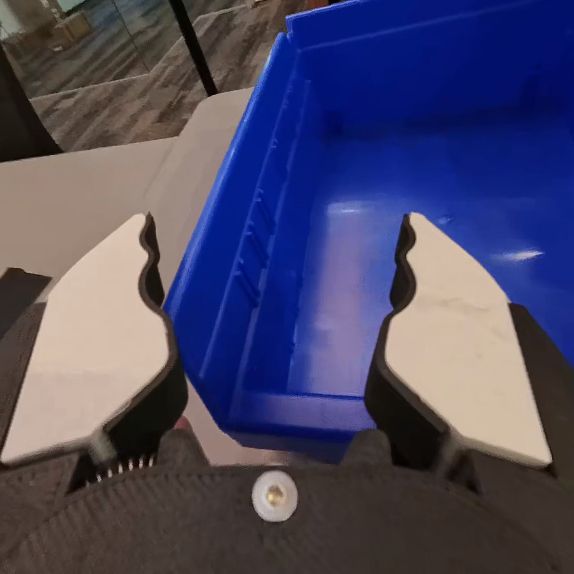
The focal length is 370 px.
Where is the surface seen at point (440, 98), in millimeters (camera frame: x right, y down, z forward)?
(131, -164, 297)

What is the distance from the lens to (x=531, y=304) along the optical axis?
19.7cm

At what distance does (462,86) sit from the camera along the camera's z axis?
0.940ft

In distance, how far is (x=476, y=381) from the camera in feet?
0.24

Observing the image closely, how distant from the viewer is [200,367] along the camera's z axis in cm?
13.3

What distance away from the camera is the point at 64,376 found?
0.230ft

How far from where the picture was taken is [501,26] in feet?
0.82

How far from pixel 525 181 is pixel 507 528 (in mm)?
256

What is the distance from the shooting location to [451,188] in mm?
257

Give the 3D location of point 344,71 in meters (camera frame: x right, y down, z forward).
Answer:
(0.049, -0.185, 0.290)

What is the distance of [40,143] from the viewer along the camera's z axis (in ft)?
2.42

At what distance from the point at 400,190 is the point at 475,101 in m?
0.12

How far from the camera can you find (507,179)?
0.25 metres

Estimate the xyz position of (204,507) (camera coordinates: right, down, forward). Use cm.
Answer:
(-1.1, 2.8, 5.2)
